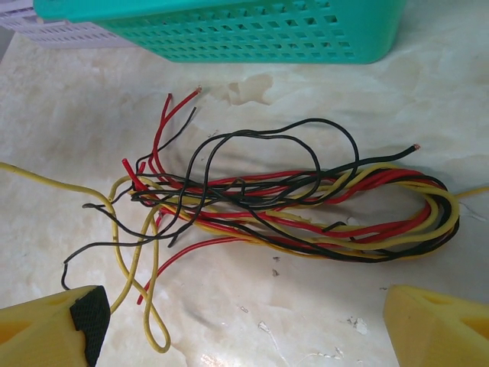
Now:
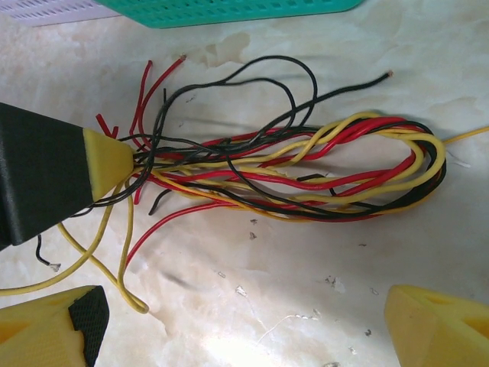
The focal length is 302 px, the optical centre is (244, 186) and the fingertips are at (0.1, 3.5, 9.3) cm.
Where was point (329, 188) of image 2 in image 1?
[350, 236]
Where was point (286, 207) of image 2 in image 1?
[308, 248]
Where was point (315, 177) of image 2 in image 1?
[338, 225]
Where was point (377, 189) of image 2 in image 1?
[396, 239]
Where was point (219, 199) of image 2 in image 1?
[242, 235]
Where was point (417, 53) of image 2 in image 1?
[434, 109]
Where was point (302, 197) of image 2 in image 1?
[325, 240]
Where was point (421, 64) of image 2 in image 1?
[438, 120]
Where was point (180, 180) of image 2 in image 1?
[204, 215]
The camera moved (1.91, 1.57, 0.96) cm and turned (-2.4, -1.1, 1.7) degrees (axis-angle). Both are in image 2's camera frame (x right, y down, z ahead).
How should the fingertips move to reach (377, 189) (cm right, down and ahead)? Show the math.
In image 1: (396, 239)
Lens distortion: small
With the camera's turn undone = (396, 239) rotated by (2.4, 1.1, -1.7) degrees = (404, 222)
Parallax in y = 222 - 189 = 33 px
Pixels from centre = 222 - 186 = 36 px
Depth = (focal length * move down - pixels from centre * move ahead) / parallax = (302 * 1.57 - 36 * 0.96) / 33 = (474.14 - 34.56) / 33 = 439.58 / 33 = 13.3 cm
Right of the camera = (x - centre x) * depth / focal length = (377 - 244) * 13.3 / 302 = 5.9 cm
Down from the camera = (y - centre y) * depth / focal length = (189 - 186) * 13.3 / 302 = 0.1 cm
From the fingertips = (right, down, depth) - fingertips = (5.9, 0.1, 13.3) - (0.1, 3.5, 9.3) = (5.8, -3.4, 4.0) cm
Between the fingers? no
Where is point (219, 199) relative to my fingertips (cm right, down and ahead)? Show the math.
In image 1: (242, 235)
Lens distortion: small
With the camera's turn undone = (242, 235) rotated by (2.4, 1.1, -1.7) degrees = (249, 222)
Parallax in x = 249 - 219 = 30 px
Pixels from centre = 249 - 244 = 5 px
Depth = (focal length * move right - pixels from centre * move ahead) / parallax = (302 * 1.91 - 5 * 0.96) / 30 = (576.82 - 4.8) / 30 = 572.02 / 30 = 19.1 cm
Right of the camera = (x - centre x) * depth / focal length = (219 - 244) * 19.1 / 302 = -1.6 cm
Down from the camera = (y - centre y) * depth / focal length = (199 - 186) * 19.1 / 302 = 0.8 cm
From the fingertips = (right, down, depth) - fingertips = (-1.6, 0.8, 19.1) - (0.1, 3.5, 9.3) = (-1.7, -2.7, 9.8) cm
Between the fingers? no
